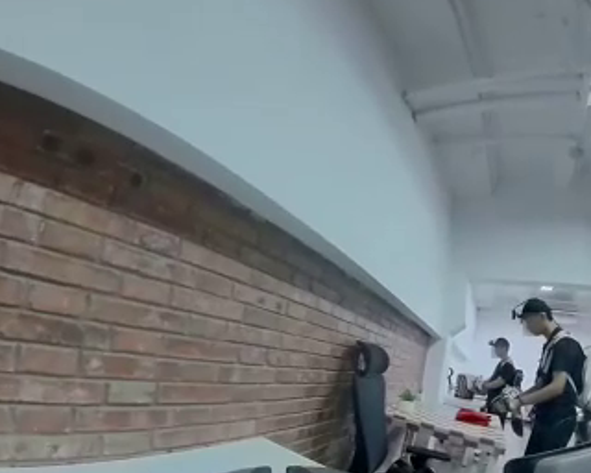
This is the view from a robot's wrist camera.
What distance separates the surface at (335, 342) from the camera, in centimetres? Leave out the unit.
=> 114.7
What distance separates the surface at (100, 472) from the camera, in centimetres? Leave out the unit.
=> 33.8
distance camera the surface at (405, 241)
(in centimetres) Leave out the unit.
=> 157.8
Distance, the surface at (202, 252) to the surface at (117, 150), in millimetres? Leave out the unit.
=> 306
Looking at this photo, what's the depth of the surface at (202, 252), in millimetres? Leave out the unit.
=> 693
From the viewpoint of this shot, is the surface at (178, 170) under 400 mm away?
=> No
